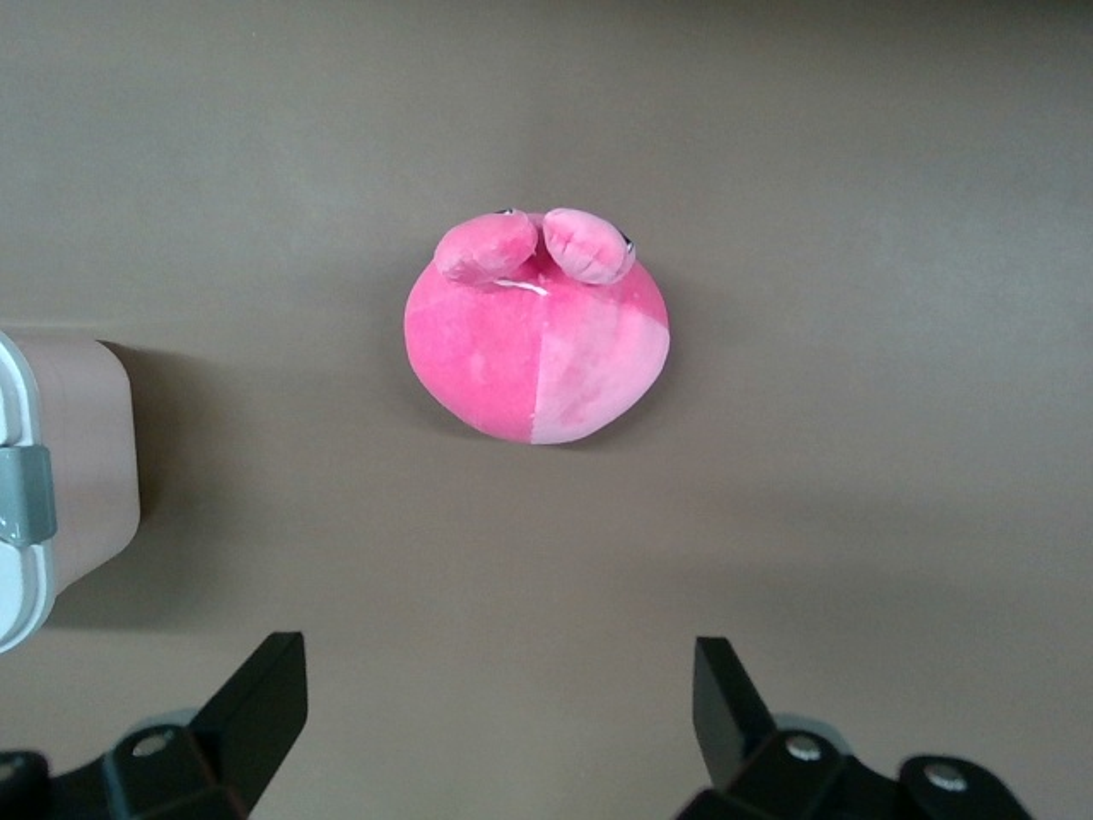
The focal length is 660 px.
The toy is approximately 18 cm in width.
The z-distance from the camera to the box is 43 cm.
